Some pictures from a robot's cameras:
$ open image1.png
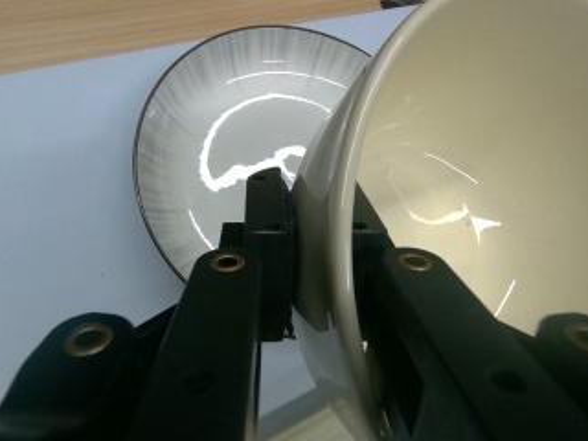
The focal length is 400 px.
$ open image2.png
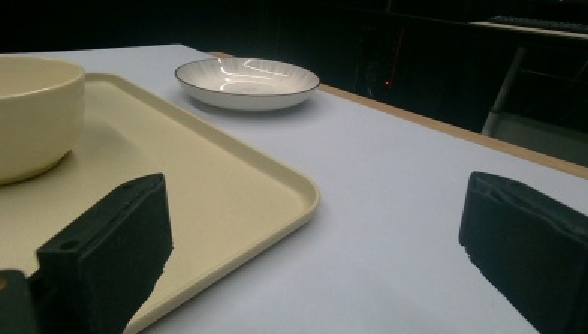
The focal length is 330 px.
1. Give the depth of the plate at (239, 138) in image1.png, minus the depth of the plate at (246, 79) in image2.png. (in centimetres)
-22.5 centimetres.
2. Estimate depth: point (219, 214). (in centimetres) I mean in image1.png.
~21.7 centimetres.
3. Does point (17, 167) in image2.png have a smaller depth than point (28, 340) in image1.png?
No.
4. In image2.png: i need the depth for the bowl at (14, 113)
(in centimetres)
~17.8 centimetres.
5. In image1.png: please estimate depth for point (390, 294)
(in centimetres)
~6.9 centimetres.
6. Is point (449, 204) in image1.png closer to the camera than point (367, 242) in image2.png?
Yes.
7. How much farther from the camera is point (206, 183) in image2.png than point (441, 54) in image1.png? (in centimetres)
11.7 centimetres.
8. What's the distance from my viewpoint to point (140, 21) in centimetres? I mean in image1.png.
~26.9 centimetres.
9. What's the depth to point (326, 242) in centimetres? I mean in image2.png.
~19.7 centimetres.
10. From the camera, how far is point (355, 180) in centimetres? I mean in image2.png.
~26.3 centimetres.
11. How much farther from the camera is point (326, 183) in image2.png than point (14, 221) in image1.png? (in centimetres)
6.6 centimetres.
